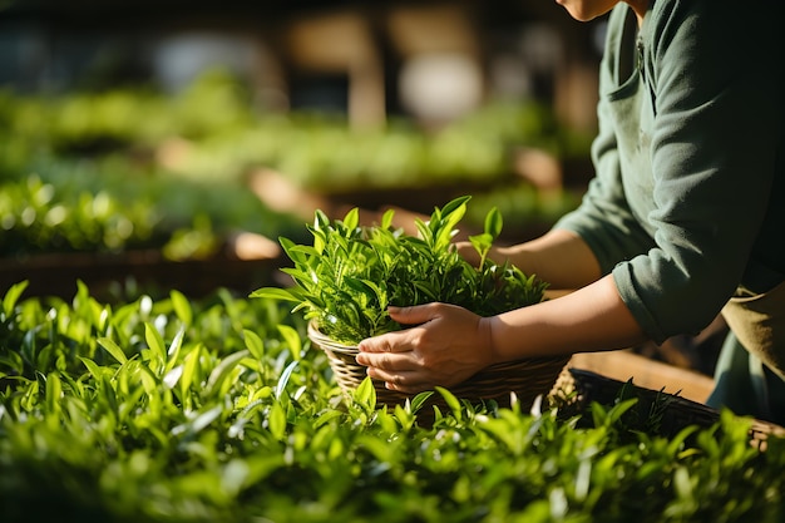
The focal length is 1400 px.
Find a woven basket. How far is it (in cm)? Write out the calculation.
Location: (467, 390)
Endpoints: (331, 365), (552, 385)
Span in the image = sqrt((552 - 331)**2 + (385 - 365)**2) = 222 px
Physical span ~ 27.0 cm
Distance = focal length * physical span / span in the image = 1400 * 27.0 / 222 = 170.3 cm
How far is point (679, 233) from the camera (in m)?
1.602
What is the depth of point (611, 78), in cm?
193.3
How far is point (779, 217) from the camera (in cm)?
171.1
